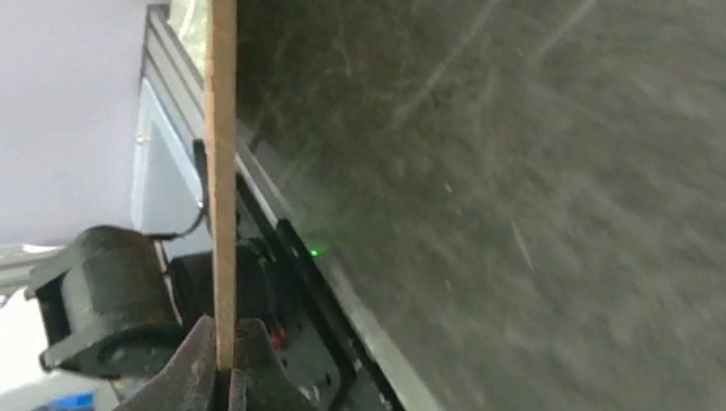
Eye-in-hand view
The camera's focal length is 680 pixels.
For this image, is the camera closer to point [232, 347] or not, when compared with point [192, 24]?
yes
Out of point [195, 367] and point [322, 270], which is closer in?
point [195, 367]
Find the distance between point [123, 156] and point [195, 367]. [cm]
roughly 65.3 cm
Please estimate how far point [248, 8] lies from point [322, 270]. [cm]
roughly 18.0 cm
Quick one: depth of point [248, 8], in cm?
roughly 45.0 cm
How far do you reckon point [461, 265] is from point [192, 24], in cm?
roughly 34.0 cm
